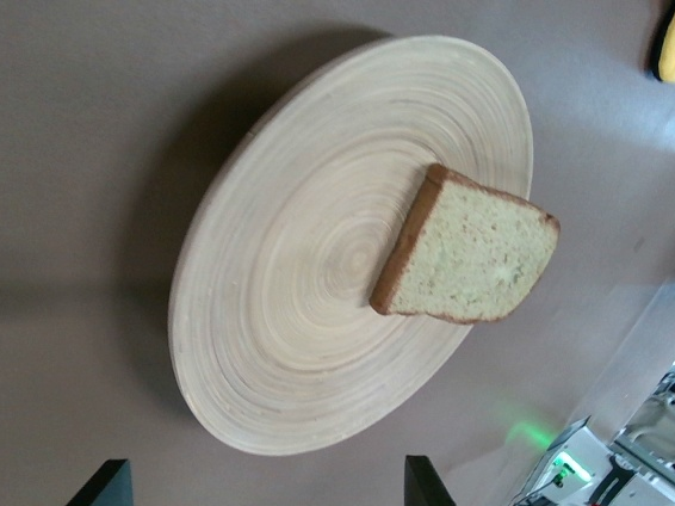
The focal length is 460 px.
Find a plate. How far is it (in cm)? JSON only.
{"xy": [308, 298], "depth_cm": 32.4}
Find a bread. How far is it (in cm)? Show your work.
Location: (469, 253)
Endpoints: (441, 319), (499, 191)
Size in pixels = sqrt((499 - 441)^2 + (319 - 191)^2) = 141 px
True size ≈ 10.9 cm
Distance from the camera = focal length * true size / size in pixels = 460 * 10.9 / 141 = 35.6 cm
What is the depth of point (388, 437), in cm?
54.5
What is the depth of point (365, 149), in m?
0.278
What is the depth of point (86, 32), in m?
0.184
